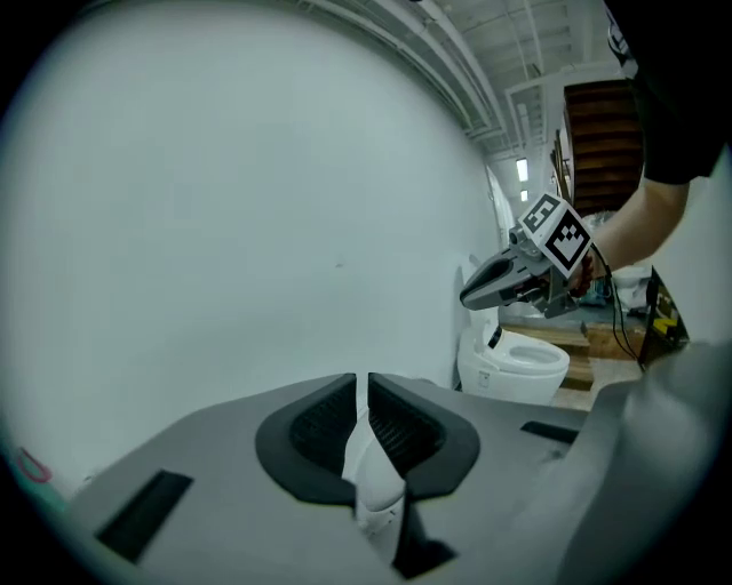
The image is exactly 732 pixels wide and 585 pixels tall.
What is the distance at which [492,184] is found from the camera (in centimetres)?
225.8

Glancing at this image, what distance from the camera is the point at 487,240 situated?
1.68 m

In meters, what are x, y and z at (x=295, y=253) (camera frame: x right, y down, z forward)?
(-0.173, -0.094, 0.409)

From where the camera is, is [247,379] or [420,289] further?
[420,289]

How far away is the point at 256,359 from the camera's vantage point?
13.65 inches

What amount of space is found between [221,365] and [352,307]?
1.221ft

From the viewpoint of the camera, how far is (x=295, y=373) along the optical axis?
405 mm

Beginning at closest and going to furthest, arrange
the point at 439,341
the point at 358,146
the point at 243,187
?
1. the point at 243,187
2. the point at 358,146
3. the point at 439,341

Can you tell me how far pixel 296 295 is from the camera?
1.353 feet

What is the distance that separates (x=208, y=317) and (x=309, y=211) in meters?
0.35

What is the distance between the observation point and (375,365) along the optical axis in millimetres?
581

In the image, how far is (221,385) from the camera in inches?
11.44

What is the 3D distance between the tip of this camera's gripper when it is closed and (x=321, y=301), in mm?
368

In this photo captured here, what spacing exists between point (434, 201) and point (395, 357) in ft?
2.72

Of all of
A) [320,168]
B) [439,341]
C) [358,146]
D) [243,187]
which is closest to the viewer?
[243,187]

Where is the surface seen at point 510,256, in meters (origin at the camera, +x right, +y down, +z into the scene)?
(0.224, -0.053, 0.218)

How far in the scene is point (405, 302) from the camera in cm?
68.3

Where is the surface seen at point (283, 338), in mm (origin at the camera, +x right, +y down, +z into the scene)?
(-198, 117, 388)

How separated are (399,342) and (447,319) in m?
0.45

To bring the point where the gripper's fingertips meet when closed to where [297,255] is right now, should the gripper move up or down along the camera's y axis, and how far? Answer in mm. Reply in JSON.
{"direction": "up", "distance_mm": 143}

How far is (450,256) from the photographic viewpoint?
0.96 meters

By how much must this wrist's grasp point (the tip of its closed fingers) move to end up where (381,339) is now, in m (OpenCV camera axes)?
(0.050, 0.121, 0.487)

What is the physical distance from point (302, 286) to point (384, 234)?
352mm

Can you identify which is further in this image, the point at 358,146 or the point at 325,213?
the point at 358,146

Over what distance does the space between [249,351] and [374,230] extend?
51.4 centimetres

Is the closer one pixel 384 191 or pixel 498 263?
pixel 498 263

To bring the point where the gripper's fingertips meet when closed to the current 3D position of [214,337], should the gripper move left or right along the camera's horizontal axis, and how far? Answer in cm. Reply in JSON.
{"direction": "left", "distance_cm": 32.7}
